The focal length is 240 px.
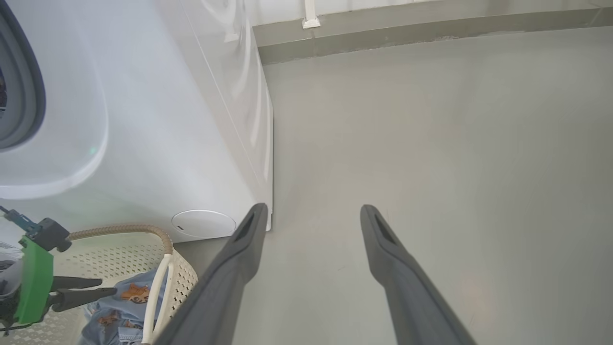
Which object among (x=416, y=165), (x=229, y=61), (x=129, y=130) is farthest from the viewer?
(x=416, y=165)

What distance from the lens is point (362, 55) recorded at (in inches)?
33.75

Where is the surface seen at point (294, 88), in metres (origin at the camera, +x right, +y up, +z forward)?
(-0.038, 0.273, 0.767)

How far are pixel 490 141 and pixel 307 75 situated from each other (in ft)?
1.86

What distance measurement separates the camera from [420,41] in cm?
84.3

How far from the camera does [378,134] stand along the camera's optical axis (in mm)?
597

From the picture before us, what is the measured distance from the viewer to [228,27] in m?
0.33

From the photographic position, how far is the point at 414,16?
854 millimetres

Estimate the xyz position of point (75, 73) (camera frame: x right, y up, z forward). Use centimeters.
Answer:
(-21.4, 9.2, 20.7)

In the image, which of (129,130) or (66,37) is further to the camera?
(129,130)

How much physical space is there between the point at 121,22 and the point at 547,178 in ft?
2.27

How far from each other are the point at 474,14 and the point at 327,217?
0.94 metres

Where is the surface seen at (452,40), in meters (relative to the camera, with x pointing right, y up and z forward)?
(0.542, 0.488, 0.846)

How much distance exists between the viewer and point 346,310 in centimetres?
36.1

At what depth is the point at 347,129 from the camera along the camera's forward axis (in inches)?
24.53

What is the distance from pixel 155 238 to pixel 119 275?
17.2 cm

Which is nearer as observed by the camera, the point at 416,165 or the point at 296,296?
the point at 296,296

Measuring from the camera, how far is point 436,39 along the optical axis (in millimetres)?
844

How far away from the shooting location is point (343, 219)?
460 mm

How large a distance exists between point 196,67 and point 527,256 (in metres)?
0.54

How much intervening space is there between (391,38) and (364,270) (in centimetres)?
80.6

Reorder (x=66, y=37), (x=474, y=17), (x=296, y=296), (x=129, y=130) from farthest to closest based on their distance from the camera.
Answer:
(x=474, y=17) → (x=296, y=296) → (x=129, y=130) → (x=66, y=37)

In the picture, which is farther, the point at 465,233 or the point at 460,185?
the point at 460,185
